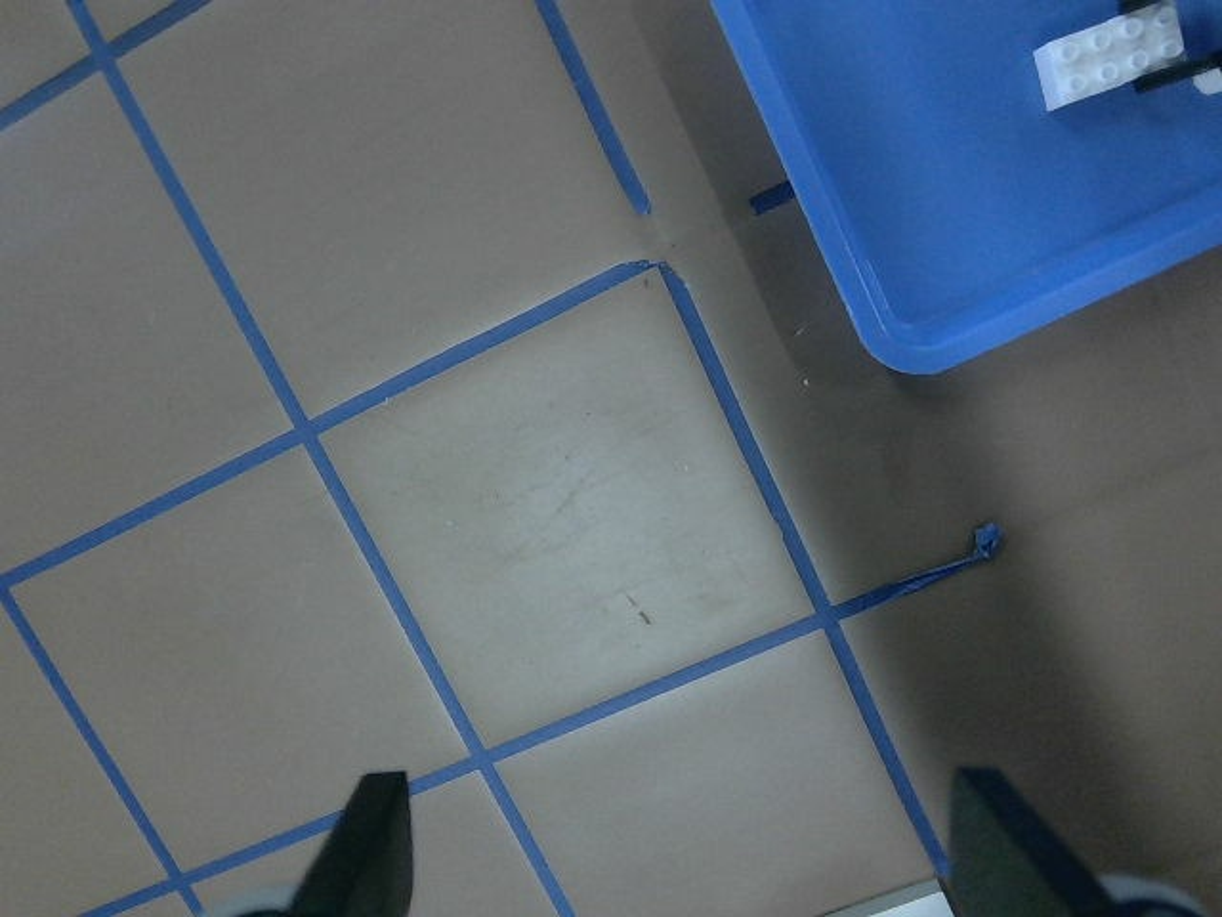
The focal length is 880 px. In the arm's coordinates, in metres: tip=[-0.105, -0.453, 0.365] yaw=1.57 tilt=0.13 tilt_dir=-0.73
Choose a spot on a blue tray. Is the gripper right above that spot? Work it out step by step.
Blue tray: at (974, 214)
Where the gripper would land: (691, 431)
Error right in the picture ≈ 0.155 m
Error up in the picture ≈ 0.122 m
Picture right, in the arm's axes = (cos(yaw), sin(yaw)) = (cos(1.57), sin(1.57)) = (0.001, 1.000)
Picture up, in the arm's axes = (-sin(yaw), cos(yaw)) = (-1.000, 0.001)
Move = error right * picture right + error up * picture up = 0.155 * (0.001, 1.000) + 0.122 * (-1.000, 0.001) = (-0.122, 0.155) m
New position = tip + move = (-0.105, -0.453) + (-0.122, 0.155) = (-0.227, -0.298) m
Length of the move = sqrt((-0.122)^2 + 0.155^2) = 0.197 m
Lined up (within 0.02 m)? 0.197 >= 0.02, so no
